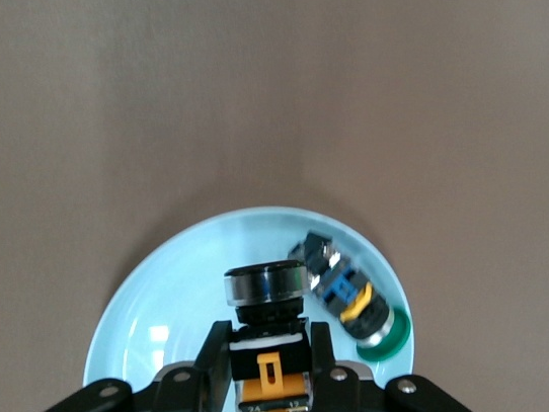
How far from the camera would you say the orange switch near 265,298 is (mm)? Roughly 148 mm.
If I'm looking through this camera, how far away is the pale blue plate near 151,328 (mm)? Roughly 219 mm.
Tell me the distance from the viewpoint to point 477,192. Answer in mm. Roughly 261 mm.
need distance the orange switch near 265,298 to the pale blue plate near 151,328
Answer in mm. Roughly 101 mm.
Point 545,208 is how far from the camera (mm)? Roughly 275 mm.
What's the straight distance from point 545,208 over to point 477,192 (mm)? Roughly 62 mm.
